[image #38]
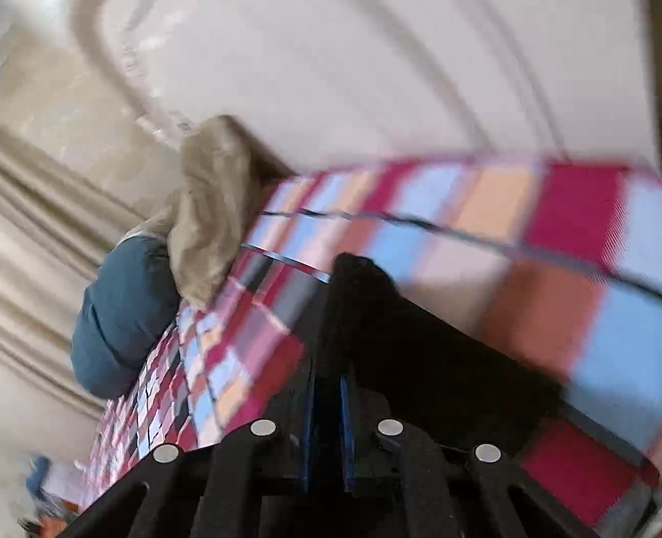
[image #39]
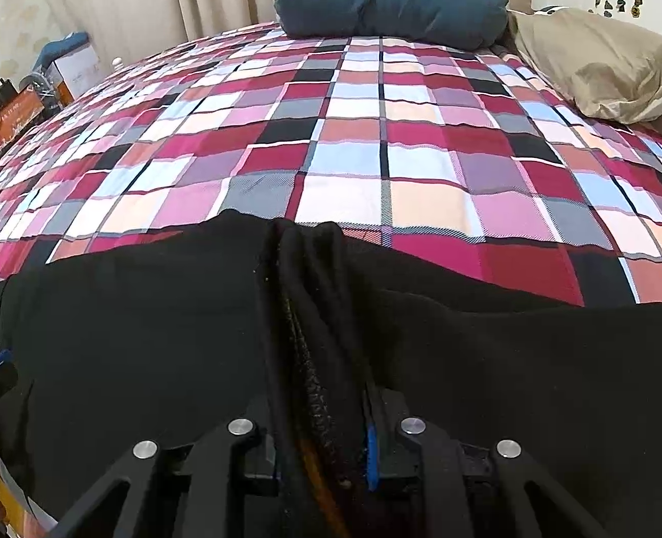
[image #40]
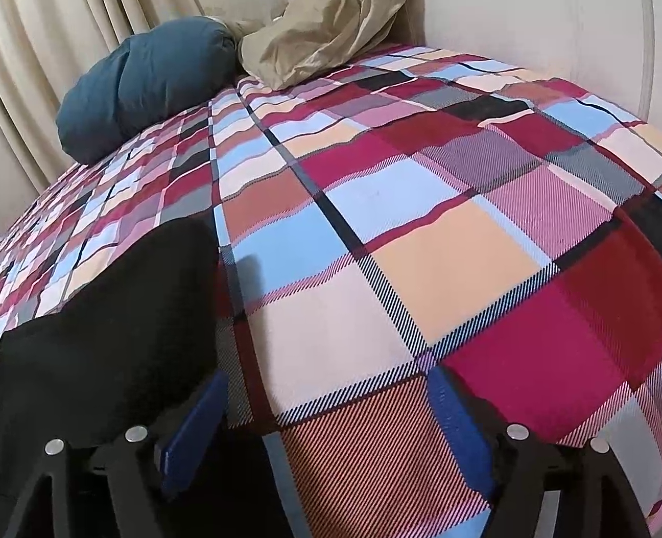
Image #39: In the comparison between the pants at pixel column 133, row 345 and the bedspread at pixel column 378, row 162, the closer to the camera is the pants.
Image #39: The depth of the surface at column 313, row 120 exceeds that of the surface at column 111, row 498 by 0.283m.
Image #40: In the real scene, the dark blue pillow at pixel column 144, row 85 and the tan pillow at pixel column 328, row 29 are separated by 0.457m, point to point.
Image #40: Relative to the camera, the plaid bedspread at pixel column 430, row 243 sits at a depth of 0.144m.
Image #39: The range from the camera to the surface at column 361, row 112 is 0.331m.
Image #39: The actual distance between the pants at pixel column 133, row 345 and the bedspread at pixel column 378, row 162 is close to 0.237m.
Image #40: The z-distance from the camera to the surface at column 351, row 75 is 0.405m.
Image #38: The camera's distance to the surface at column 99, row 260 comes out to 1.315m.
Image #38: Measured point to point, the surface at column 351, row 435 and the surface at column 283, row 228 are 0.398m apart.
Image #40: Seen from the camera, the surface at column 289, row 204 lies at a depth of 0.202m.
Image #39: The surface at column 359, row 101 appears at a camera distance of 0.352m.
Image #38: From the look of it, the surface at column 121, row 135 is 1.158m from the camera.
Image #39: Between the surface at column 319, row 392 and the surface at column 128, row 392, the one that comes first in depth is the surface at column 319, row 392.
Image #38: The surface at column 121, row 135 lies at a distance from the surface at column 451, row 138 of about 1.519m.
